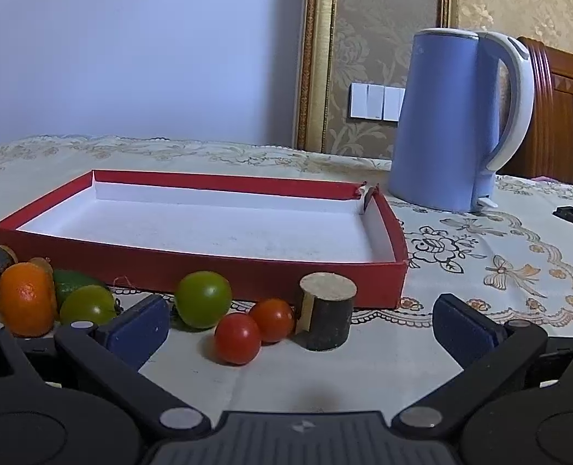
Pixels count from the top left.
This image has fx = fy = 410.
[INFO] the surface at column 159, row 331 z-depth: 12.3 cm
[INFO] closer to viewer the surface at column 557, row 70 vs the surface at column 325, row 200: the surface at column 325, row 200
[INFO] the surface at column 407, row 345 range from camera: 23.6 cm
[INFO] range to the surface at column 515, row 263: 34.8 cm
[INFO] farther object (the surface at column 348, row 142 | the surface at column 135, row 208): the surface at column 348, row 142
[INFO] spatial distance the surface at column 135, row 208 to the surface at column 557, row 70: 122.5 cm
